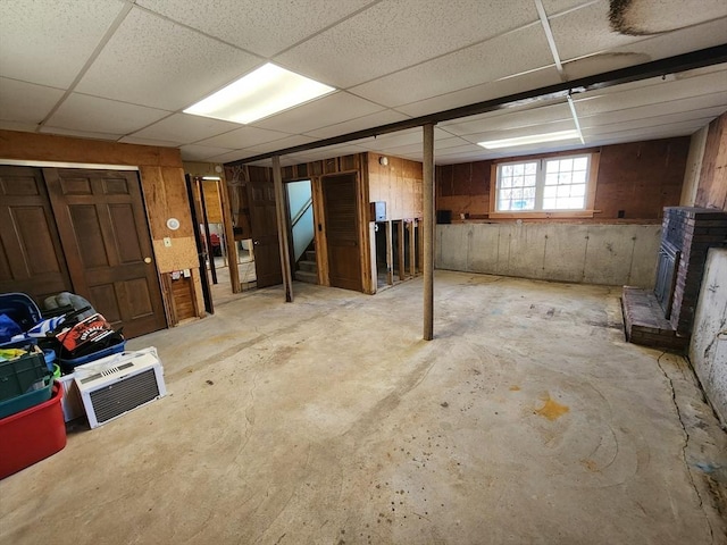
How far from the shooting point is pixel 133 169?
3844 mm

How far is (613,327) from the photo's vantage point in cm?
374

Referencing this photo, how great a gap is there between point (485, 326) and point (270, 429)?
289 cm

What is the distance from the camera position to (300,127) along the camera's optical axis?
11.0ft

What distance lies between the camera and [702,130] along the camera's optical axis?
412cm

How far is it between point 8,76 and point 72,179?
6.30 feet

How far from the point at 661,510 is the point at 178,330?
16.2 feet

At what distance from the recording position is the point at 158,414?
246 cm

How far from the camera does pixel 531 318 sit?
4.14 m

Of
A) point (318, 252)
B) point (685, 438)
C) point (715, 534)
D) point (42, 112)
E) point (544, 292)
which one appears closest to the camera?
point (715, 534)

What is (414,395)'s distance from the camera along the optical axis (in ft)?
8.39

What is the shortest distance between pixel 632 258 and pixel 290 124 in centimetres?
608

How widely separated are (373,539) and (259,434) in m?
1.10

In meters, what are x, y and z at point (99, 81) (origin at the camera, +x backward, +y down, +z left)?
(-2.00, -1.28, 1.77)

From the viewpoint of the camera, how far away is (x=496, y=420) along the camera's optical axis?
2234mm

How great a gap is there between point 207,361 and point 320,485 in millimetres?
2134

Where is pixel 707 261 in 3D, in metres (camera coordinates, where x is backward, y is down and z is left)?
(-2.82, -0.10, -3.24)

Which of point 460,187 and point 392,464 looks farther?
point 460,187

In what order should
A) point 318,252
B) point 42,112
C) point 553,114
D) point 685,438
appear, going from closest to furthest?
1. point 685,438
2. point 42,112
3. point 553,114
4. point 318,252

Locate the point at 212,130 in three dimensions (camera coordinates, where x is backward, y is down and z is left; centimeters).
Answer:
(-329, -157, 166)

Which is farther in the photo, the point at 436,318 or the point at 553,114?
the point at 436,318

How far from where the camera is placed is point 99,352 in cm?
264

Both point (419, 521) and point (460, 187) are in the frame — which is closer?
point (419, 521)
